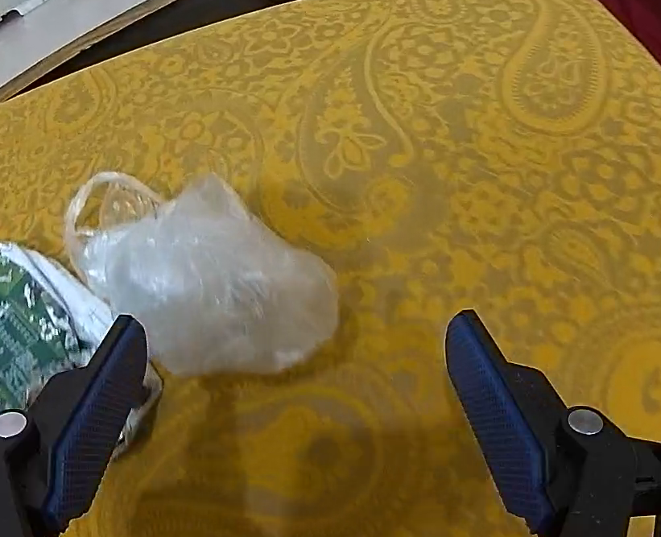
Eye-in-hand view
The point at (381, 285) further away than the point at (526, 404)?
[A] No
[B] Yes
B
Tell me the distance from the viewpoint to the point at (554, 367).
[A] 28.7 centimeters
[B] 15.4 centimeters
B
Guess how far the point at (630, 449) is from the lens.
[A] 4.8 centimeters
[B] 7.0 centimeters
B
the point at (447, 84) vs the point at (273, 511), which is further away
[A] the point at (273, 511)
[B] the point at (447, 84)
B
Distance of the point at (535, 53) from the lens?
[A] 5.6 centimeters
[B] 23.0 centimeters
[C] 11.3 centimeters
B
